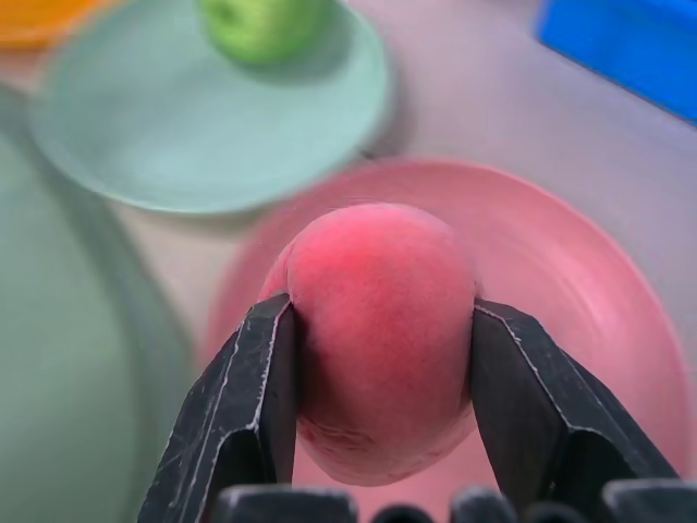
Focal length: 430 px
| lens-to-spot at [358, 444] distance (cm) | 9 |
| the spot at [26, 41] distance to camera (cm) | 26 |
| depth of the spot at [383, 295] (cm) | 8 |
| camera depth of the spot at [284, 326] (cm) | 8 |
| depth of the spot at [108, 175] (cm) | 22 |
| the spot at [393, 116] z-depth (cm) | 26 |
| the spot at [488, 159] depth (cm) | 25 |
| line length the spot at [393, 116] to the spot at [108, 175] (cm) | 16 |
